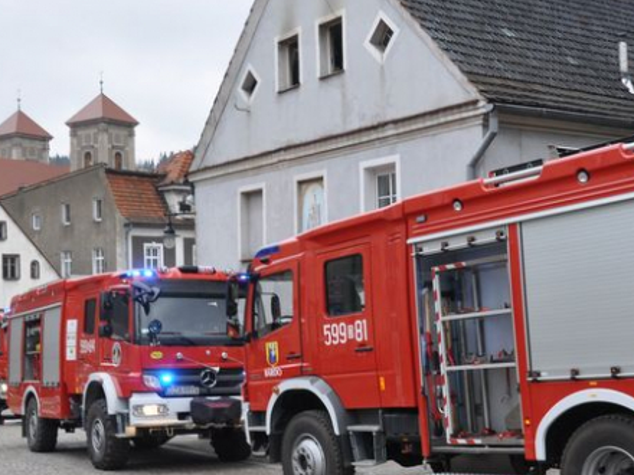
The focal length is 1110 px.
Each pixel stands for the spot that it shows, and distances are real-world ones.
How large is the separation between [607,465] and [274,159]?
15.9 metres

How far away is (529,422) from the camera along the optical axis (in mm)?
8411

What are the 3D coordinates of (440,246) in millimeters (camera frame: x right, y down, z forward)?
(1049, 79, 9399)

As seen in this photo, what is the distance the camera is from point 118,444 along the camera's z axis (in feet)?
49.4

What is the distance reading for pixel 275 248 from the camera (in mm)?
11814

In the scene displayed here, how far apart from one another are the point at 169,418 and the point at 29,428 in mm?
5173

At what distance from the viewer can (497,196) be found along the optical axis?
8794 millimetres

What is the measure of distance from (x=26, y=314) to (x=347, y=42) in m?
7.71

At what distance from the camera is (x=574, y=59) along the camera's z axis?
20688 millimetres

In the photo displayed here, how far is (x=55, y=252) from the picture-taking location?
63.4 metres

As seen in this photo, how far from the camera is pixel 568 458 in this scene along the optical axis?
26.1 feet

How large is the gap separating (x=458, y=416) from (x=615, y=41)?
1517cm

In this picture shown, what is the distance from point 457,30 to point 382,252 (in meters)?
10.5

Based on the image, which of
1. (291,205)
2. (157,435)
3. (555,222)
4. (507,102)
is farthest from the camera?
(291,205)

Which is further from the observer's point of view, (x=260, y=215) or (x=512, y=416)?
(x=260, y=215)

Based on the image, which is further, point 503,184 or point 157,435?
point 157,435

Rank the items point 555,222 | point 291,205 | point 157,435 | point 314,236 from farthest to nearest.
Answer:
point 291,205
point 157,435
point 314,236
point 555,222

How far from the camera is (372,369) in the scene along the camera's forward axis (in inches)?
400

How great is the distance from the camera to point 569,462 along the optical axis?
26.0 feet

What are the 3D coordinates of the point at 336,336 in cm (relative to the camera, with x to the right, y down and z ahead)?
(19, 95, 1065)

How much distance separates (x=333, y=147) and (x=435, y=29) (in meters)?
3.31

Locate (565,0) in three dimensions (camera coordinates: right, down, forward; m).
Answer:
(5.28, -5.04, 23.38)

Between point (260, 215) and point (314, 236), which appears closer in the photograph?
point (314, 236)
